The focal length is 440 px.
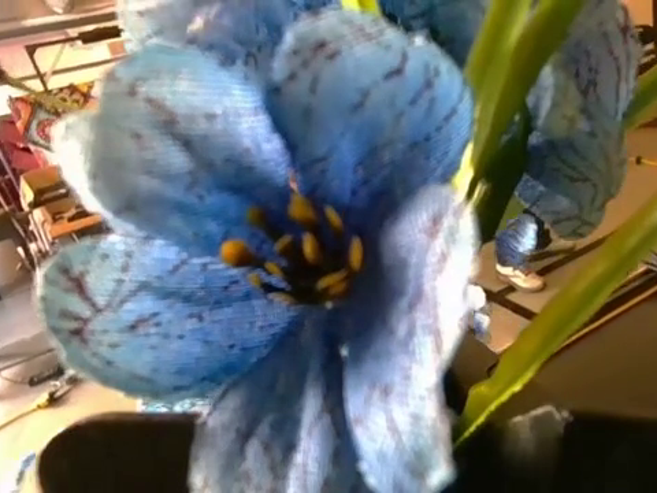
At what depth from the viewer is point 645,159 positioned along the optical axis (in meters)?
3.53

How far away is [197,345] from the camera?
71 millimetres

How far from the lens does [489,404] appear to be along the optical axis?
59mm

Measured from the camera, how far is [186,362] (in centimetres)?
7.2

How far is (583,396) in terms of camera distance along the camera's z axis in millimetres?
447

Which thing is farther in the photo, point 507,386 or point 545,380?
point 545,380

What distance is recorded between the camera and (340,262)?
7.2 cm

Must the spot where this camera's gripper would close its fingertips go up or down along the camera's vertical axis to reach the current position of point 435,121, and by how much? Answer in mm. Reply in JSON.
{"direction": "up", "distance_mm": 40}

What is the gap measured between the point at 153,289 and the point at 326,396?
3.1 centimetres

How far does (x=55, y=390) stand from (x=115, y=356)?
303.1 centimetres

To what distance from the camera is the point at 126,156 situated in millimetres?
67

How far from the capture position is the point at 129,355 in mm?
71

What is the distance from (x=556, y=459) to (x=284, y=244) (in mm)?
48

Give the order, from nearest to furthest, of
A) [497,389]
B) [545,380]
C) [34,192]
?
[497,389]
[545,380]
[34,192]

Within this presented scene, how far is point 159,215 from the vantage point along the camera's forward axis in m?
0.07

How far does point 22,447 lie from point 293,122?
2720 millimetres

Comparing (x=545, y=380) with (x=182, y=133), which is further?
(x=545, y=380)

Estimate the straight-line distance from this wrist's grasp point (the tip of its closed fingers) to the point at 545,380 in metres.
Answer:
0.46

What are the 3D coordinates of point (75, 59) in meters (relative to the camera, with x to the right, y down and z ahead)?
(-2.145, -1.596, 3.972)

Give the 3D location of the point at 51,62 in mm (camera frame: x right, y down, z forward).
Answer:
(-2295, -1533, 3889)

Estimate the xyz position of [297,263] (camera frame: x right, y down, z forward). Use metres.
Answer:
(-0.005, 0.003, 0.073)

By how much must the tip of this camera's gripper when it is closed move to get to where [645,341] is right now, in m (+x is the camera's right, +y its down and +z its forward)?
(0.357, 0.093, 0.384)

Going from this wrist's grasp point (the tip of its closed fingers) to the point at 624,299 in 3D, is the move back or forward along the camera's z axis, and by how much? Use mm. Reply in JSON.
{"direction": "forward", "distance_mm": 464}

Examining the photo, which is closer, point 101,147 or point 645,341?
point 101,147

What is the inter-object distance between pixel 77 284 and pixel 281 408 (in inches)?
1.42

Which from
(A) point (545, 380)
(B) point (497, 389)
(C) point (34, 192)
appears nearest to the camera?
(B) point (497, 389)

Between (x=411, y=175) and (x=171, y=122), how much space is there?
36 mm
